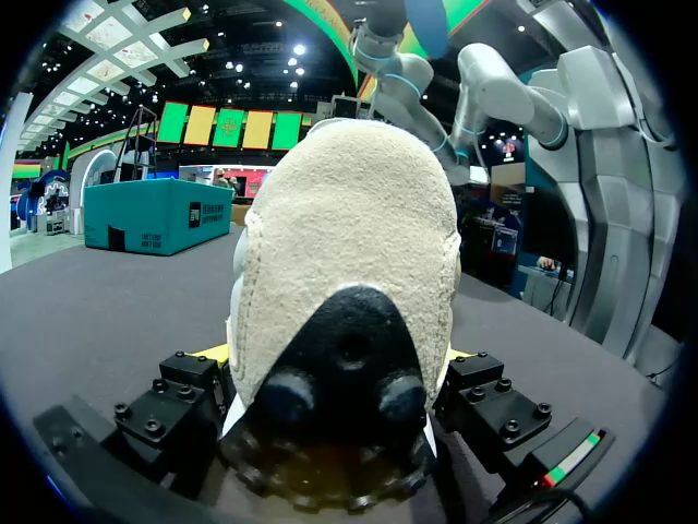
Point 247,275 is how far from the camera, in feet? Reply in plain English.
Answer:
It's roughly 0.2 feet from the lens.
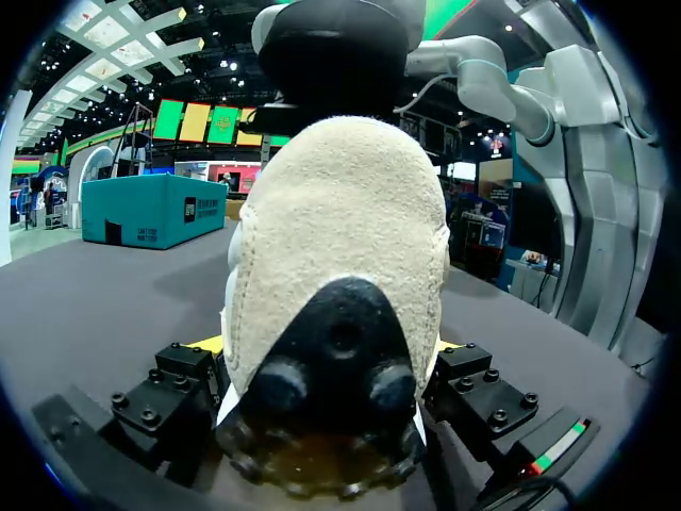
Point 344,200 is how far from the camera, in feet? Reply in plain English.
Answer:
It's roughly 0.2 feet from the lens.
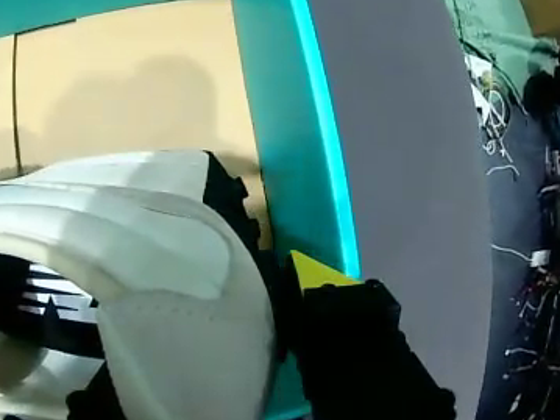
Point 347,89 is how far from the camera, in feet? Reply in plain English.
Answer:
It's roughly 1.0 feet from the lens.
